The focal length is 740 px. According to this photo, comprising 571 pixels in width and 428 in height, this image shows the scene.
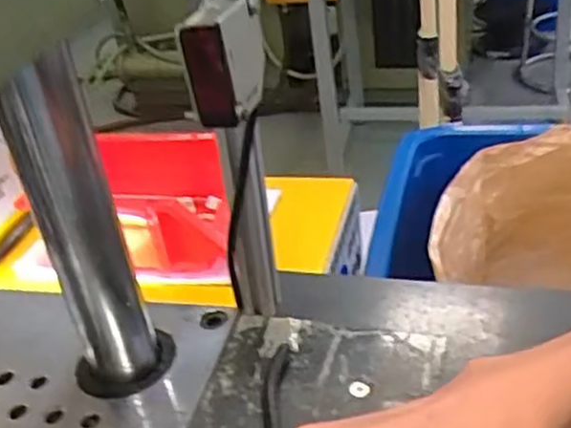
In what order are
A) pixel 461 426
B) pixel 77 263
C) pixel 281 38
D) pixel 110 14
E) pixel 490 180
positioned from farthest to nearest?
1. pixel 281 38
2. pixel 110 14
3. pixel 490 180
4. pixel 77 263
5. pixel 461 426

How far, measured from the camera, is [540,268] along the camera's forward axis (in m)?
1.092

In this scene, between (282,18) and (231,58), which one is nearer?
(231,58)

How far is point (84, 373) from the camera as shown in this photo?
46.4cm

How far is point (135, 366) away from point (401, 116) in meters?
2.356

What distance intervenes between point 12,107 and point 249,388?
0.209 meters

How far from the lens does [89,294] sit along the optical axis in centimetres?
42.9

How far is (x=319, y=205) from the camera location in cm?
76.3

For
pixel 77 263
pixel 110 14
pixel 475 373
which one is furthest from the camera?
pixel 110 14

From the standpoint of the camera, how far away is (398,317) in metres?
0.484

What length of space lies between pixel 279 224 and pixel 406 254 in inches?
18.70

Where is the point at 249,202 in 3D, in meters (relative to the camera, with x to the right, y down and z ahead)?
(-0.022, -0.007, 0.455)

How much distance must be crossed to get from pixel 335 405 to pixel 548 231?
2.368 feet

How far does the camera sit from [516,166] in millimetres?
947

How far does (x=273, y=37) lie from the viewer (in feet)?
8.726

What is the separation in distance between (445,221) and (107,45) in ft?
6.734

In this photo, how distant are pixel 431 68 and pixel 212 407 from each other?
50.04 inches

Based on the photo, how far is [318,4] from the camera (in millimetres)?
2034

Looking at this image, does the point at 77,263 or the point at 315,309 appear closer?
the point at 77,263

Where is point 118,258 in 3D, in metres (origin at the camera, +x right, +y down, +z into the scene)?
(-0.098, 0.026, 0.432)

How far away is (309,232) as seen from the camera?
77.2cm

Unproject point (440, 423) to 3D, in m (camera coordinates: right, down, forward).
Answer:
(0.056, 0.076, 0.265)

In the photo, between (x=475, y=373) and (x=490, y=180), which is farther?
(x=490, y=180)
